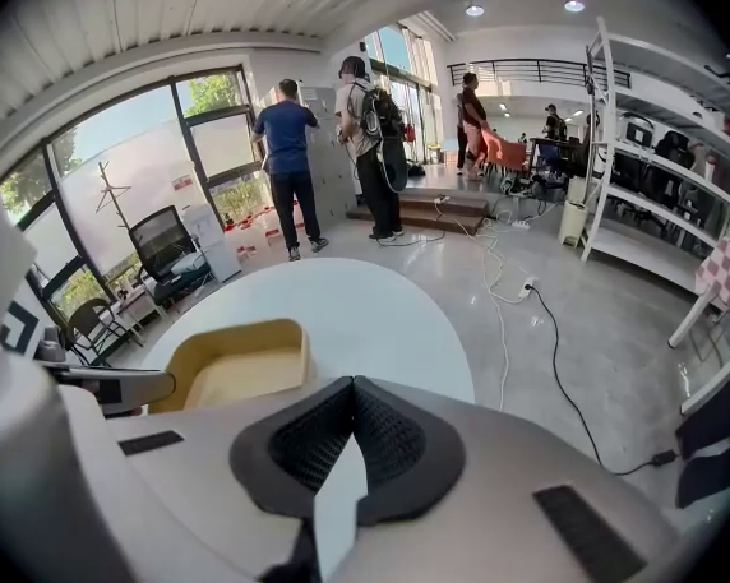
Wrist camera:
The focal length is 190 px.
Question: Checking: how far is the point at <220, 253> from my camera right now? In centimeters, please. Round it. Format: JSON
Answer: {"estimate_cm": 168}

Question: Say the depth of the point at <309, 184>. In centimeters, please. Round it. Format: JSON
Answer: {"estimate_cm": 161}

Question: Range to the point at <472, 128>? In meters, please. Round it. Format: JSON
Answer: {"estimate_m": 1.99}

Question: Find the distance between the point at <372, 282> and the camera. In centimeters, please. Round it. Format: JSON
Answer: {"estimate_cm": 29}

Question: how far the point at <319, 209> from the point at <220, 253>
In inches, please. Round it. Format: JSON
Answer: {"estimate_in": 51}

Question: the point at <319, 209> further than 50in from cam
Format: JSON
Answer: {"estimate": true}

